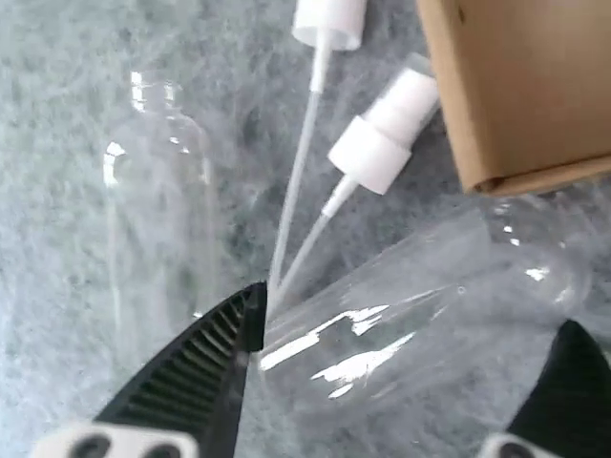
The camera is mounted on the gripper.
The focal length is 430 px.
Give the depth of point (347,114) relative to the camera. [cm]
Approximately 16.6 cm.
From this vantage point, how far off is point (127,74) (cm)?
About 21.1 cm.
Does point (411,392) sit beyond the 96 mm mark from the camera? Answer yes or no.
Yes.
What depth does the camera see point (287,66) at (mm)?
173 mm, roughly.
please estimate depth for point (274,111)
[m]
About 0.178 m.
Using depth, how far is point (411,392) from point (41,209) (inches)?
Looks like 9.0 in.
